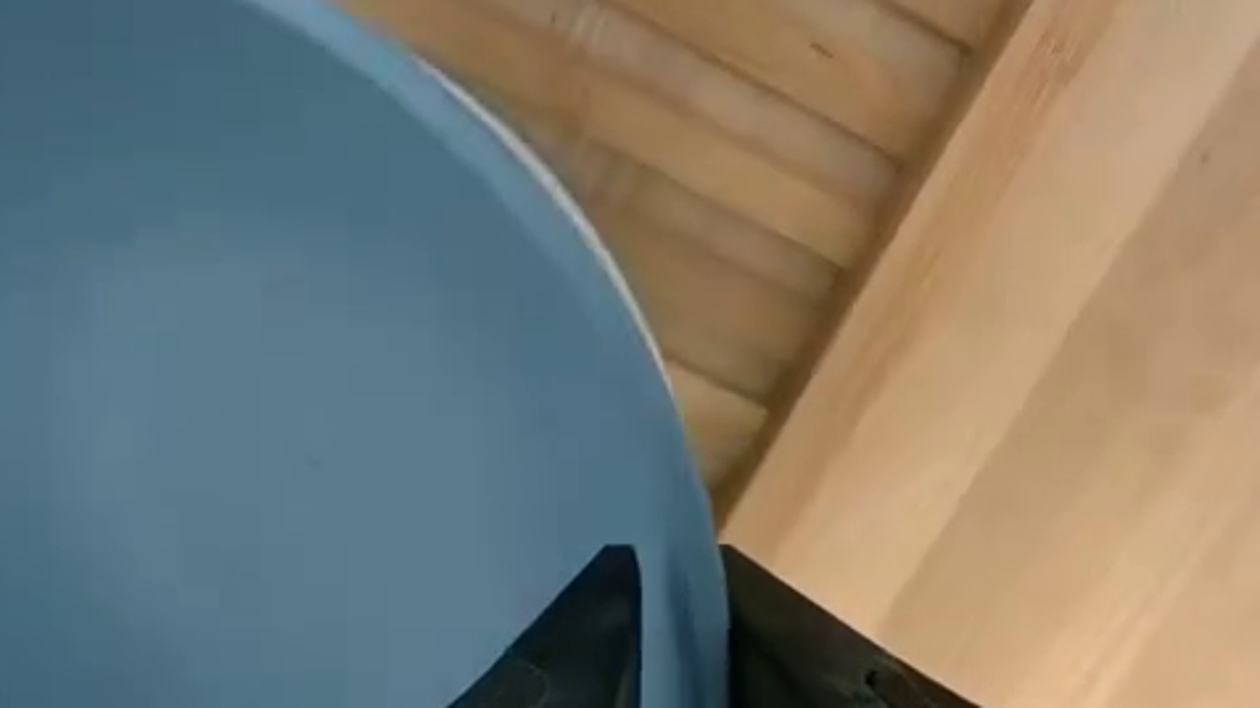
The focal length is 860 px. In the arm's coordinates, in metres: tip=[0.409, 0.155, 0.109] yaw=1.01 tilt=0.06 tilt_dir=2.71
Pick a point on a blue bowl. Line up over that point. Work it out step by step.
Blue bowl: pixel (151, 402)
Where the gripper would land: (652, 387)
Error right in the picture ≈ -0.088 m
Error up in the picture ≈ 0.014 m
Picture right, in the arm's axes = (cos(yaw), sin(yaw)) = (cos(1.01), sin(1.01)) = (0.532, 0.847)
Picture up, in the arm's axes = (-sin(yaw), cos(yaw)) = (-0.847, 0.532)
Move = error right * picture right + error up * picture up = -0.088 * (0.532, 0.847) + 0.014 * (-0.847, 0.532) = (-0.059, -0.067) m
Target = tip + move = (0.409, 0.155) + (-0.059, -0.067) = (0.350, 0.088) m
Distance to move = sqrt((-0.059)^2 + (-0.067)^2) = 0.089 m
Lined up before moving (within 0.02 m)? 0.089 >= 0.02, so no
